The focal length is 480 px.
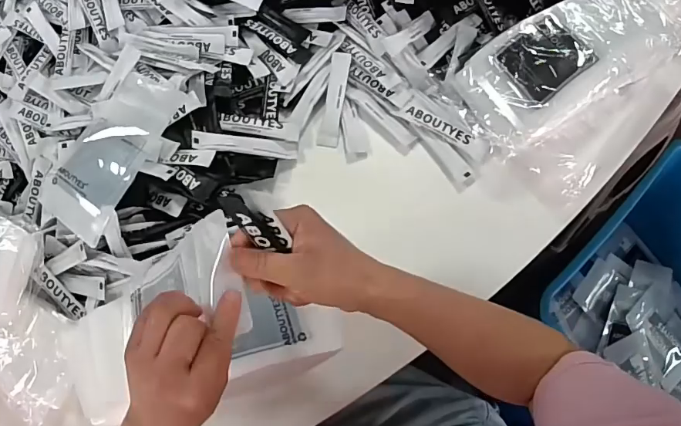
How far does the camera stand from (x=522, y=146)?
0.494 metres

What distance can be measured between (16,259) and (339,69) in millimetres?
441

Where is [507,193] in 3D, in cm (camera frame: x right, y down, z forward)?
(19.0, -1.7, 51.3)

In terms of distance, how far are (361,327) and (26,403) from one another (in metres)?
0.371

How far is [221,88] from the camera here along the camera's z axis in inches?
21.16

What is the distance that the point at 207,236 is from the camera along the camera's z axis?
1.164 feet

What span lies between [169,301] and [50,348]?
0.242 metres

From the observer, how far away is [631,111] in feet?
1.640

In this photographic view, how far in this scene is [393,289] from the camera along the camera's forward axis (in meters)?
0.351

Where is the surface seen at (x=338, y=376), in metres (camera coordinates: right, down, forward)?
(0.002, 0.164, 0.456)

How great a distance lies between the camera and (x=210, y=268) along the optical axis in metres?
0.351

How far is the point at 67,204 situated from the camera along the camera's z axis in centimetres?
46.5

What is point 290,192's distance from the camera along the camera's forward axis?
53.1 centimetres

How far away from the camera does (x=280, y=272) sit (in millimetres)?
321

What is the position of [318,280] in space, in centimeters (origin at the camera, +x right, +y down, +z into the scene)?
(-1.4, 4.6, 32.0)
